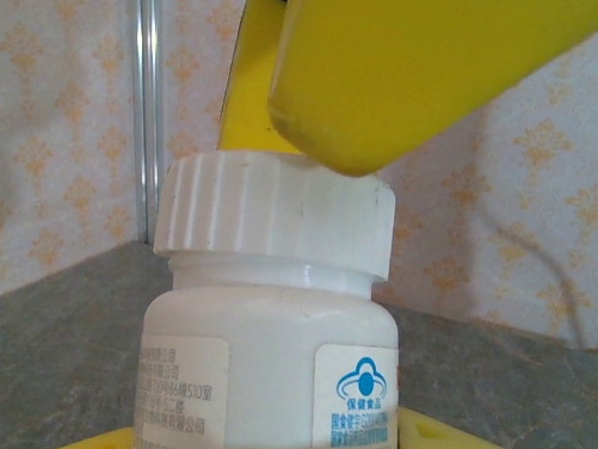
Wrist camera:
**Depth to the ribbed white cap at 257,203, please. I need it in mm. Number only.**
69

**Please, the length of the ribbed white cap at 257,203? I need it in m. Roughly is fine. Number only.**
0.04

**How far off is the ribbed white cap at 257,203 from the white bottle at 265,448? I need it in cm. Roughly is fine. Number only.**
3

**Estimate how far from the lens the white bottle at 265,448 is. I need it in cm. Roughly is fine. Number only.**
6

